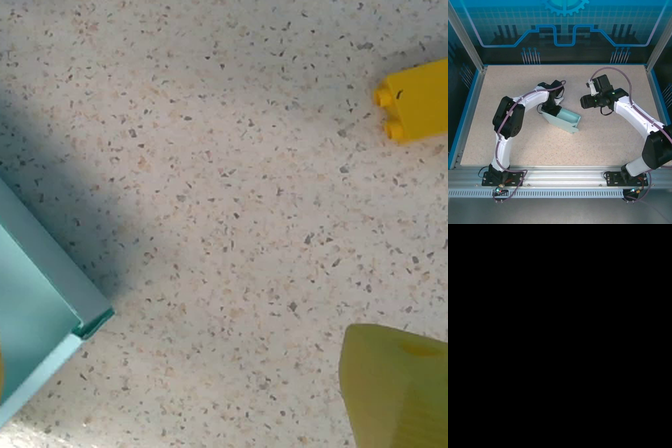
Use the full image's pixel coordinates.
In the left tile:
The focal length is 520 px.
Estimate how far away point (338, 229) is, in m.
0.240
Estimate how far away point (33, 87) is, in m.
0.269
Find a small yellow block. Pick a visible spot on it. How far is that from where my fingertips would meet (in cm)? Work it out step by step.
Where the fingertips would meet: at (169, 349), depth: about 9.3 cm
Small yellow block: at (434, 97), depth: about 22.7 cm
Forward = object depth - fingertip depth = 22.7 - 9.3 = 13.4 cm
Right of the fingertips: about 11.9 cm
Down from the fingertips: about -6.1 cm
Total distance = sqrt(forward^2 + right^2 + down^2) = sqrt(13.4^2 + 11.9^2 + (-6.1)^2) = 18.9 cm
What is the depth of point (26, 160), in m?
0.264
